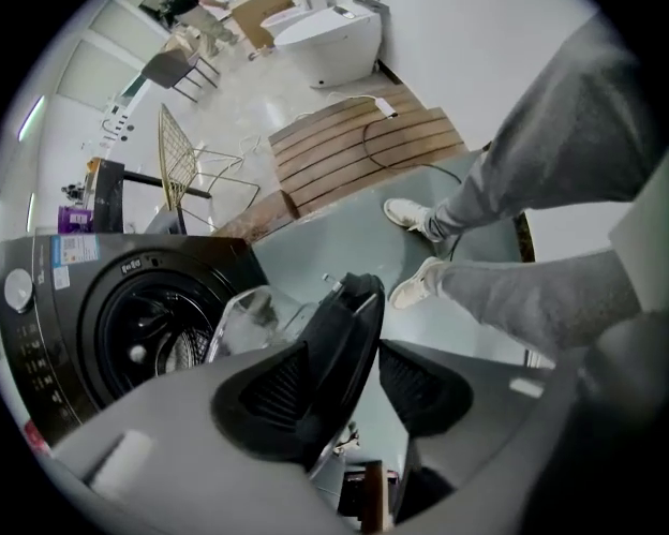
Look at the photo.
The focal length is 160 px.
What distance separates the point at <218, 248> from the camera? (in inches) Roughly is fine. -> Around 21 in.
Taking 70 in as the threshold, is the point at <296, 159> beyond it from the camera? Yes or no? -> No.
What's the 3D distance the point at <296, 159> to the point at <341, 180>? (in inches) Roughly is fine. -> Around 11 in.
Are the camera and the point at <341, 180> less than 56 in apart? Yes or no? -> Yes.
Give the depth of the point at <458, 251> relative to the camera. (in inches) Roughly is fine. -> Around 23 in.
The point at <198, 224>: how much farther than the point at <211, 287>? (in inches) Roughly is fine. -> Around 26 in.
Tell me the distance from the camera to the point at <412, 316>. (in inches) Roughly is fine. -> Around 26 in.
